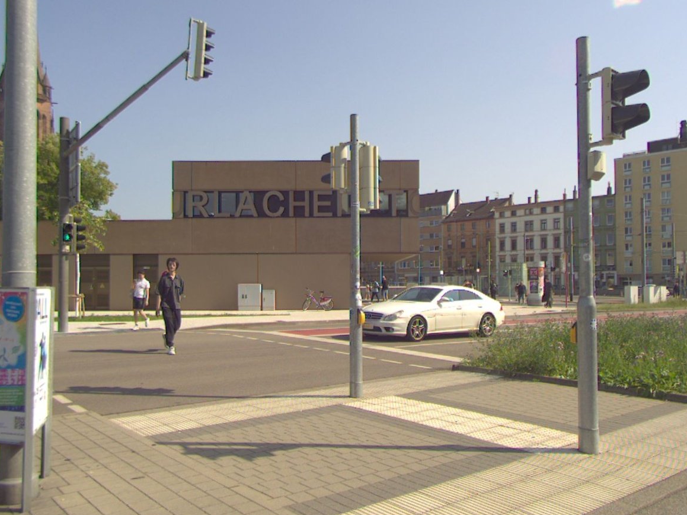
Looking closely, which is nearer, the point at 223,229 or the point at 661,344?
the point at 661,344

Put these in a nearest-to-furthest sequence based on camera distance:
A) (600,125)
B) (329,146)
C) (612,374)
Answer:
(600,125)
(329,146)
(612,374)

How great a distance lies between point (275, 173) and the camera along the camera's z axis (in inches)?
1195

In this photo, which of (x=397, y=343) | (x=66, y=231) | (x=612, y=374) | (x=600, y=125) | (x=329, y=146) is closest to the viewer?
(x=600, y=125)

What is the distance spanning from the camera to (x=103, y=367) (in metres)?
9.02

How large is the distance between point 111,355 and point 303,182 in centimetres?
2080

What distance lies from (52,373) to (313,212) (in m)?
22.6

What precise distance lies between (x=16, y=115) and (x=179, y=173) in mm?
27691

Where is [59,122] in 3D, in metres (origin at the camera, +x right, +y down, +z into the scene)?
(-8.50, -3.88, 17.26)

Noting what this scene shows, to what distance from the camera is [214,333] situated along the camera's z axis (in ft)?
47.7

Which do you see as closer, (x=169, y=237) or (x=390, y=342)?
(x=390, y=342)

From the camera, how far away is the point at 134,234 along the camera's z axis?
1180 inches

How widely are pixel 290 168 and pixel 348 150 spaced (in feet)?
76.6

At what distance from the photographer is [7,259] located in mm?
3453

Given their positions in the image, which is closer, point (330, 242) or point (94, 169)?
point (330, 242)

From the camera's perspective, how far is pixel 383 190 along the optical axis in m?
30.8

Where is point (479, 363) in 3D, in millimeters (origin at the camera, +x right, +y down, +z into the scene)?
(2216, 1672, 9622)

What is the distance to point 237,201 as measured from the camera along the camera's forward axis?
30281mm

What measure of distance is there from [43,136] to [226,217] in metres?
53.8

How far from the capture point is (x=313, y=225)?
30370 mm

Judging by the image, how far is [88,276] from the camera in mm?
30168

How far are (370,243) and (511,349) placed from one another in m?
21.2

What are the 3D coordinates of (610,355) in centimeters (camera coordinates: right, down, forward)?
(413, 147, 916)
